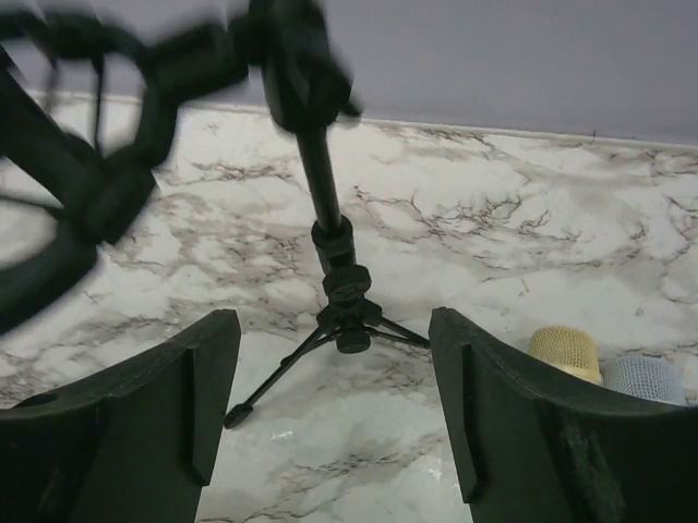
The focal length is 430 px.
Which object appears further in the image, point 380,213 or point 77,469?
point 380,213

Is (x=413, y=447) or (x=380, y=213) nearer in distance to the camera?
(x=413, y=447)

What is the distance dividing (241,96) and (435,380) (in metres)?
0.35

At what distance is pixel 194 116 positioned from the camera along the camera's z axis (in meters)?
0.45

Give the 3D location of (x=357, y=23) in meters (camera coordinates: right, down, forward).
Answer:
(0.004, -0.201, 0.356)

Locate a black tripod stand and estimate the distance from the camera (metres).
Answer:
(345,314), 0.269 metres

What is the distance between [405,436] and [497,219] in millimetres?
197

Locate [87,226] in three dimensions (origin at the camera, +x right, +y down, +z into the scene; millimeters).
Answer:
(-82, -12, 131)

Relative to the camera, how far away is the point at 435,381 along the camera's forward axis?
12.39 inches

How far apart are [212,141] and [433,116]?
0.736 feet

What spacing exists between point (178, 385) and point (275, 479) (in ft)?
0.75

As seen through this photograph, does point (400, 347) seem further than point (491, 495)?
Yes

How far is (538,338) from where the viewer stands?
292mm

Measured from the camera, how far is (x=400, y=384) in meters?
0.32

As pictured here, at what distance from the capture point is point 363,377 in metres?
0.32

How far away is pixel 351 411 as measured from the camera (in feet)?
1.01

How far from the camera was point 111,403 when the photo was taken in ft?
0.24

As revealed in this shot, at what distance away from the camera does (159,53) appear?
0.450 ft
